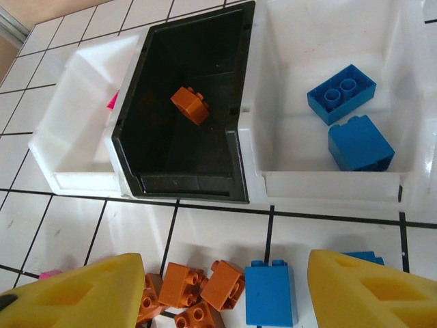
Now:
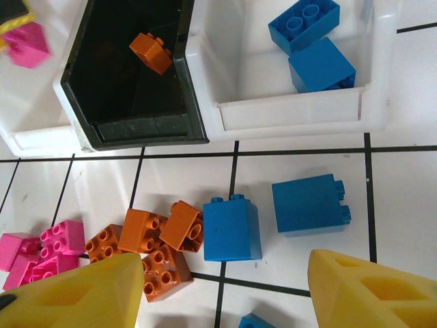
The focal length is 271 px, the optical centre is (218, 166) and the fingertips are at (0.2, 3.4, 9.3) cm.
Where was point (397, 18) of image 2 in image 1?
out of view
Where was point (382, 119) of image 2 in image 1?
[422, 205]
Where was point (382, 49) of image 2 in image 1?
[427, 146]
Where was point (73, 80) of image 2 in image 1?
[123, 135]
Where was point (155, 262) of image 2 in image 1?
[194, 319]
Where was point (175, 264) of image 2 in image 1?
[214, 322]
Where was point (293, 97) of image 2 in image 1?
[336, 174]
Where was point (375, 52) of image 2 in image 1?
[420, 147]
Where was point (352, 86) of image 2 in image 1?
[391, 166]
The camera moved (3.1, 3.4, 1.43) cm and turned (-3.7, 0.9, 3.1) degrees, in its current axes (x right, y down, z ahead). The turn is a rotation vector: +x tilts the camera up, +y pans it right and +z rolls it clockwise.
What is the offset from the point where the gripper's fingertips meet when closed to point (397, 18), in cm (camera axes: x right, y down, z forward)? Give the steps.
In image 1: out of view, so can't triangulate
Depth by eye ≈ 13.6 cm
Right of the camera ≈ 9.1 cm
Down from the camera ≈ -7.6 cm
Offset = (right, down, depth) − fingertips = (9.1, -7.6, 13.6) − (0.2, 3.4, 9.3) = (8.9, -11.0, 4.3) cm
Between the fingers? no
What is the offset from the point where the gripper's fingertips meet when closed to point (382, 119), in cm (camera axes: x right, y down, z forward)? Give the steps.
In image 1: (422, 205)
Lens distortion: small
Without the rotation = (422, 205) rotated by (3.7, -0.9, -3.1) degrees = (416, 176)
Parallax in y = 176 − 119 = 57 px
Pixels from centre = 176 − 166 = 10 px
Depth = (focal length × move down − pixels from centre × move ahead) ÷ parallax = (271 × 3.4 − 10 × 1.43) ÷ 57 = (921.4 − 14.3) ÷ 57 = 907.1 ÷ 57 = 15.9 cm
Right of the camera = (x − centre x) × depth ÷ focal length = (382 − 218) × 15.9 ÷ 271 = 9.6 cm
Down from the camera = (y − centre y) × depth ÷ focal length = (119 − 166) × 15.9 ÷ 271 = -2.8 cm
Offset = (right, down, depth) − fingertips = (9.6, -2.8, 15.9) − (0.2, 3.4, 9.3) = (9.4, -6.2, 6.6) cm
Between the fingers? no
